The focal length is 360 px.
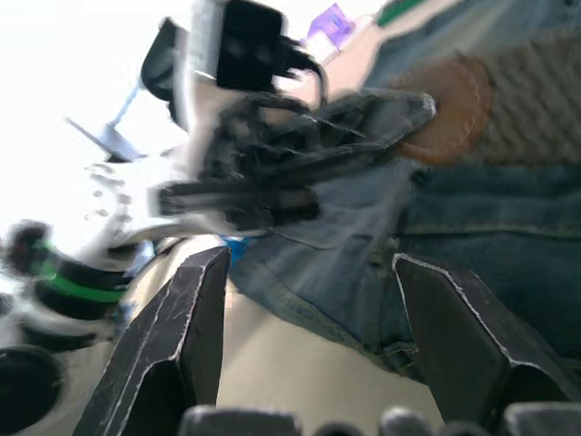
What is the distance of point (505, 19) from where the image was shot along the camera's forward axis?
294 millimetres

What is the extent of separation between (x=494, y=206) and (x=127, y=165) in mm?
200

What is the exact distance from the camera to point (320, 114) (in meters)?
0.132

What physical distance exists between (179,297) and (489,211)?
0.133m

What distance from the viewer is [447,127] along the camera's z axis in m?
0.108

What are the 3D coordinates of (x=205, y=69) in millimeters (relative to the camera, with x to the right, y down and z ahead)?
(-39, -68, 164)

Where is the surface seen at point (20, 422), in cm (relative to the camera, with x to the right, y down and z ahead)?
(-17.2, 13.1, 23.0)

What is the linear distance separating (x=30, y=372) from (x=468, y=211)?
27.4 cm

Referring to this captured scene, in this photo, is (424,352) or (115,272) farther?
(115,272)

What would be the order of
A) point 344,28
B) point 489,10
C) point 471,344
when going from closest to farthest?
1. point 471,344
2. point 489,10
3. point 344,28

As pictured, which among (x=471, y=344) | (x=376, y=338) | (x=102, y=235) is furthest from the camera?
(x=102, y=235)

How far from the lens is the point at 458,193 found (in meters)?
0.173

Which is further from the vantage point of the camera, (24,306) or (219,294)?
(24,306)

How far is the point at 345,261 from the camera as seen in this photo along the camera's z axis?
8.11 inches

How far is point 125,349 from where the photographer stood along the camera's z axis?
0.061 meters

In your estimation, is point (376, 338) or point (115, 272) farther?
point (115, 272)

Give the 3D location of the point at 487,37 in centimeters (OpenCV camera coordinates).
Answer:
(16.5, -15.1, 29.8)

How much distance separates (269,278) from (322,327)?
0.246 feet

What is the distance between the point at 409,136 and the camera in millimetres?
112

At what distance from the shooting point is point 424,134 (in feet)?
0.361

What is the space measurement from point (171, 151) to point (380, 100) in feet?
0.436

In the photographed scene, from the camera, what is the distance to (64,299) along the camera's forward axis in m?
0.228
